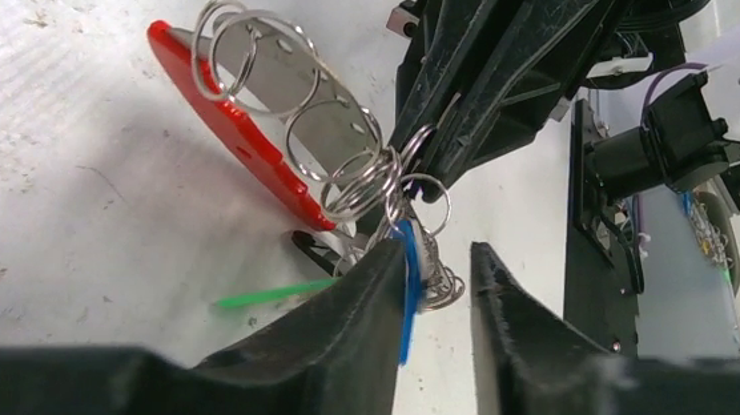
How far from the tips of my gripper is the thin green-headed key at (273, 293), in millimeters?
Answer: 102 mm
